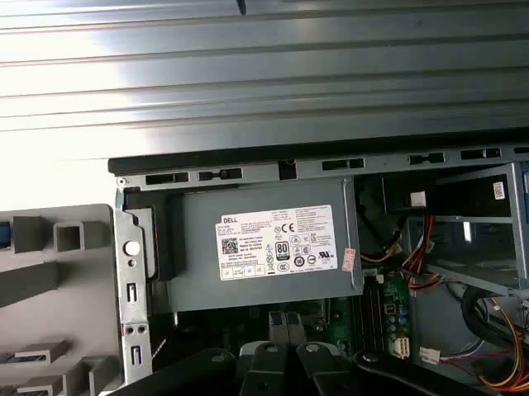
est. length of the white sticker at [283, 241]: 77 millimetres
